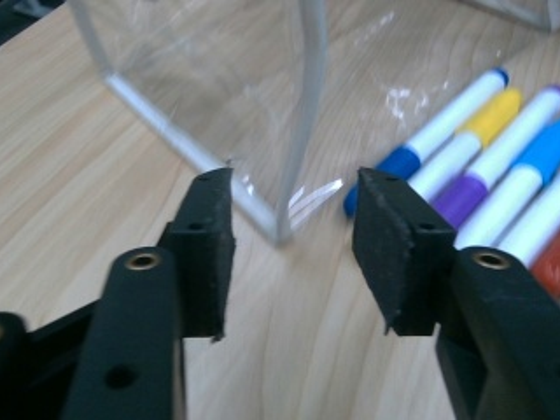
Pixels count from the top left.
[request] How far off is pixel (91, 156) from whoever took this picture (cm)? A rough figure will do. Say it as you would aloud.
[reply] Twenty-four centimetres.
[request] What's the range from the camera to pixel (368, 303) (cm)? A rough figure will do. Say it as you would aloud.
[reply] Seventeen centimetres.
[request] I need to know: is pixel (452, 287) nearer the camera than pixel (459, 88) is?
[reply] Yes.
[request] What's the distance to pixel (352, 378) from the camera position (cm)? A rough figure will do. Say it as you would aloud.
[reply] Fifteen centimetres.
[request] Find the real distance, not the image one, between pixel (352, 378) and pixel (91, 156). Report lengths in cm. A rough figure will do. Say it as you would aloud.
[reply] Twenty centimetres.
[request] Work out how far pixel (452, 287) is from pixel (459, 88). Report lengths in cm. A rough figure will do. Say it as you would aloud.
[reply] Twenty centimetres.
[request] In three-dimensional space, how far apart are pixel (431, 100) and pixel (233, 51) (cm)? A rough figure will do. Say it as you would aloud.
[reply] Fifteen centimetres.
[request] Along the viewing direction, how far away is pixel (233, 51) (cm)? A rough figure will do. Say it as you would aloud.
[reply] Twenty-nine centimetres.
